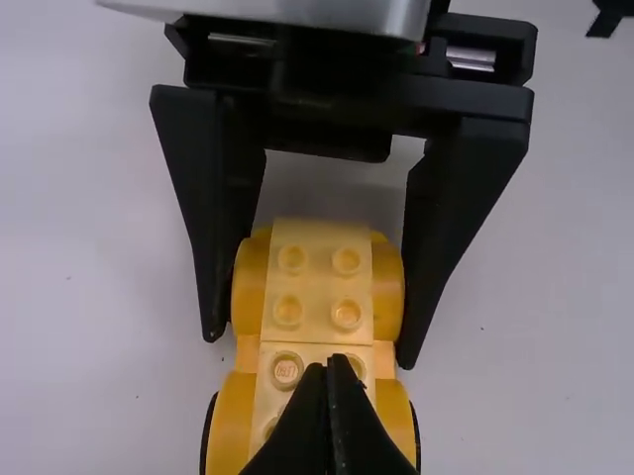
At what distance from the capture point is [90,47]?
21.1 cm

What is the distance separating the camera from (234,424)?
0.322 ft

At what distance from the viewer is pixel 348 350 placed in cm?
10.7

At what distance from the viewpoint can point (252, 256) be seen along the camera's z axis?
0.12m

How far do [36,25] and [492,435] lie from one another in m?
0.30

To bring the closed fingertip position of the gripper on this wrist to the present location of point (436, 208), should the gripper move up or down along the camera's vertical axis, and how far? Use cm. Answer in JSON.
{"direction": "up", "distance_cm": 4.3}

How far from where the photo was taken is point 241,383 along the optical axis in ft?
0.35

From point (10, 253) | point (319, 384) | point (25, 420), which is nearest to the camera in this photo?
point (319, 384)

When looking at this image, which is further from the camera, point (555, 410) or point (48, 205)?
point (48, 205)

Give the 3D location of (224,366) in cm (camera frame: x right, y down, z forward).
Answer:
(-3.6, 4.5, 13.8)

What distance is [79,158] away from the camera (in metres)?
0.18

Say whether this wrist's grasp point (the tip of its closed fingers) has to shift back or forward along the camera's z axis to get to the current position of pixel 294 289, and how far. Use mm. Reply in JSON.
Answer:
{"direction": "forward", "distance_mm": 18}

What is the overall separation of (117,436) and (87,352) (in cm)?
3.2

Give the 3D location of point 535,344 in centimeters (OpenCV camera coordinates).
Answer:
(8.2, 4.0, 14.9)

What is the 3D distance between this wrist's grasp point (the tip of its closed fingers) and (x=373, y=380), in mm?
18

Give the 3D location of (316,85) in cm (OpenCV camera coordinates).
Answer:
(-0.2, -3.7, 9.2)

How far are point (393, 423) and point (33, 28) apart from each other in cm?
27.2

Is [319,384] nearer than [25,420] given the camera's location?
Yes

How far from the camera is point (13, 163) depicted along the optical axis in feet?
0.56

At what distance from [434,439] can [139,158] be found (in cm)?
16.9

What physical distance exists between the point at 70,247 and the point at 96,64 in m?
0.11

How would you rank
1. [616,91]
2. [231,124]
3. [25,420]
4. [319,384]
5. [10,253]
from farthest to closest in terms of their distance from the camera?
[616,91]
[10,253]
[25,420]
[231,124]
[319,384]

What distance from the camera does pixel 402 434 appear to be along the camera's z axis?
0.10 metres

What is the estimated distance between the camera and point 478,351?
147mm

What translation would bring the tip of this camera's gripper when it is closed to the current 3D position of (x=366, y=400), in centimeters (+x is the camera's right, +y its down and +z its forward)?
(0.7, -0.5, -2.4)

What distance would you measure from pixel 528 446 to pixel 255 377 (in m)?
0.10

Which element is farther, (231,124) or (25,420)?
(25,420)
